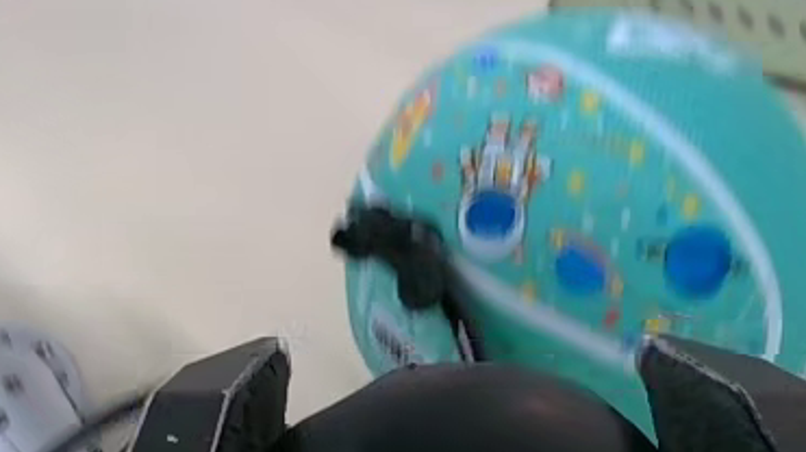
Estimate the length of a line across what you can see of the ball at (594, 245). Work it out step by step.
True size ≈ 12.3 cm
Opposite edges: (483, 347), (770, 85)
Size in the image = √((770 - 483)² + (347 - 85)²) = 389 px
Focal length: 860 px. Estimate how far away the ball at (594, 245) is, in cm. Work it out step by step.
Distance = focal length · true size / size in the image = 860 · 12.3 / 389 = 27.2 cm
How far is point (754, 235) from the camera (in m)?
0.248
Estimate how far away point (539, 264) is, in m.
0.259
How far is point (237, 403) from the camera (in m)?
0.078
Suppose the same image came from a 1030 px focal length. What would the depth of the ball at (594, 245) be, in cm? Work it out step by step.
Distance = focal length · true size / size in the image = 1030 · 12.3 / 389 = 32.6 cm
